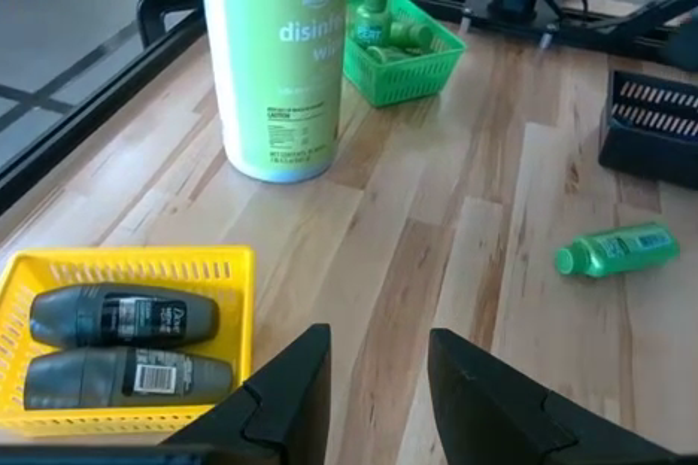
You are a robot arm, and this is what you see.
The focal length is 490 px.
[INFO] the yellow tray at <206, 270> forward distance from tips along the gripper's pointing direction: 20.6 cm
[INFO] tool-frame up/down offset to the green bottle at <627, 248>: 5.4 cm down
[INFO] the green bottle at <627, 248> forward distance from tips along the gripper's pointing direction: 26.2 cm
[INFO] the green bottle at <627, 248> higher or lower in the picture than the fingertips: higher
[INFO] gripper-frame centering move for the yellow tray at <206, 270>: 9.8 cm left, 5.3 cm down
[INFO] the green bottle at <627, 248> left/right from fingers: 21.5 cm right
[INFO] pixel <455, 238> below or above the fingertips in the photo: above
